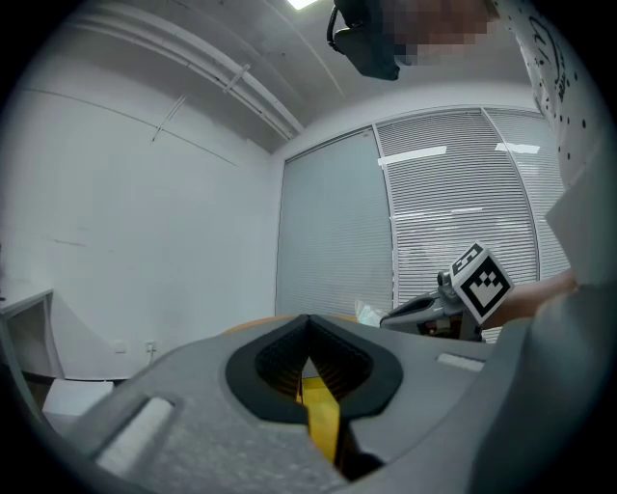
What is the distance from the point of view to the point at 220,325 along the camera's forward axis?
1123mm

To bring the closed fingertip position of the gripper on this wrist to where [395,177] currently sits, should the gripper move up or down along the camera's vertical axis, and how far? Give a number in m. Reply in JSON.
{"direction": "up", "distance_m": 0.567}

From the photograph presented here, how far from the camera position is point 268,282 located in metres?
1.506

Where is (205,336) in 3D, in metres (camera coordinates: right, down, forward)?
(-0.905, 0.805, 0.996)

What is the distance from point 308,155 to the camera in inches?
58.93

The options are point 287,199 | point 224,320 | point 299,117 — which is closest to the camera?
point 224,320

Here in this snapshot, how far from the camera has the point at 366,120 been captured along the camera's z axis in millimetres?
1143

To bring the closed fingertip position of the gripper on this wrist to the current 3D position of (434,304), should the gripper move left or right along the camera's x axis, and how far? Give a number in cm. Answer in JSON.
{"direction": "right", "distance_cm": 15.9}

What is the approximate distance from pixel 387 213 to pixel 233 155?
1.668 meters

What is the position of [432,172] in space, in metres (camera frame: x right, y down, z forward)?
(0.890, -0.524, 0.800)

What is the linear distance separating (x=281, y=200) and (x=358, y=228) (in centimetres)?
95.0

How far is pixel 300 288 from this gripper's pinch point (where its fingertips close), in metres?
1.231

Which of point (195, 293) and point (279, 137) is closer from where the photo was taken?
point (195, 293)

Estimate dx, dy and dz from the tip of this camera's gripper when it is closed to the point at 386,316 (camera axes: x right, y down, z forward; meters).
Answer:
(0.110, 0.057, 0.084)

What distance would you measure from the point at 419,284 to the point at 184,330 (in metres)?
1.776

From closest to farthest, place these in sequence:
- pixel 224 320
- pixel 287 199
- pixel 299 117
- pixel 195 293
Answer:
pixel 195 293
pixel 224 320
pixel 287 199
pixel 299 117

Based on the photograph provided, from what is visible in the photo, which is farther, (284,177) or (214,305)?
(284,177)

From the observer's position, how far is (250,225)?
1.525 metres

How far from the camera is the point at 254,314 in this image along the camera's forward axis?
4.681 feet

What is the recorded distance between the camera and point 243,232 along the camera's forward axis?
4.760 feet

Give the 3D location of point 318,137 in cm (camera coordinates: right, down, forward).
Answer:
(11.1, -124.0, 145.9)

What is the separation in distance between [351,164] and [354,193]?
30.2cm

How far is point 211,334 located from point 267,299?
64.7 centimetres

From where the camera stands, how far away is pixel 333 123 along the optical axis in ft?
4.508

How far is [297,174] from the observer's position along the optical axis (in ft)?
5.046

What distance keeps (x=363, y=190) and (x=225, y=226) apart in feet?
4.242

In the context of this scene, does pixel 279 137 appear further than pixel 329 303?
Yes
